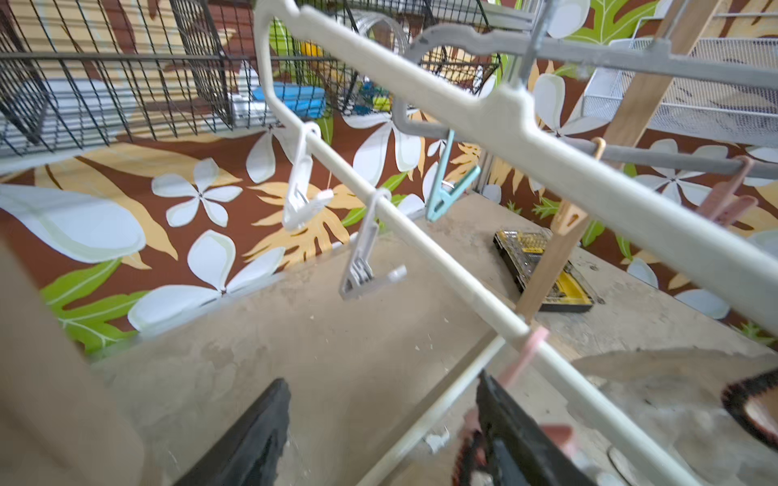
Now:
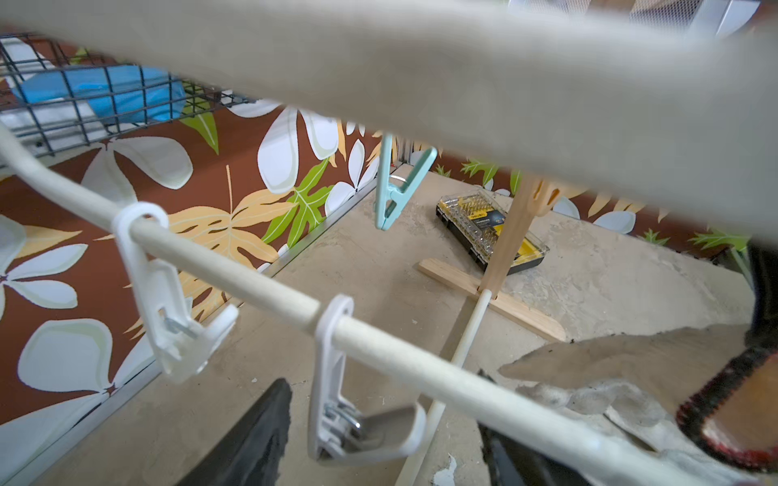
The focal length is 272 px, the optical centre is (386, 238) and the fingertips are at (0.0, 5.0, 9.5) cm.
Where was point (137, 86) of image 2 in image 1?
[309, 97]
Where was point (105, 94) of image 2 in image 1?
[293, 99]
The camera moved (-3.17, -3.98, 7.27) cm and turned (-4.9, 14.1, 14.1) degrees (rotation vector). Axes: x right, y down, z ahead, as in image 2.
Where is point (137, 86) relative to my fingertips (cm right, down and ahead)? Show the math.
In image 1: (309, 97)
Lens distortion: small, but non-square pixels can throw off triangulation
Depth ≈ 13.6 cm
Right of the camera ≈ -12.4 cm
Down from the camera ≈ -7.1 cm
From the fingertips = (right, down, depth) − fingertips = (-12.4, -7.1, 13.6) − (0.0, 5.0, 9.5) = (-12.4, -12.1, 4.1) cm
Between the fingers? no
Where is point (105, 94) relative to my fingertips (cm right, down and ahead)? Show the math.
In image 1: (293, 99)
Lens distortion: small, but non-square pixels can throw off triangulation
Depth ≈ 12.3 cm
Right of the camera ≈ -12.7 cm
Down from the camera ≈ -6.1 cm
From the fingertips = (right, down, depth) − fingertips = (-12.7, -6.1, 12.3) − (0.0, 5.0, 9.5) = (-12.7, -11.1, 2.8) cm
Between the fingers? no
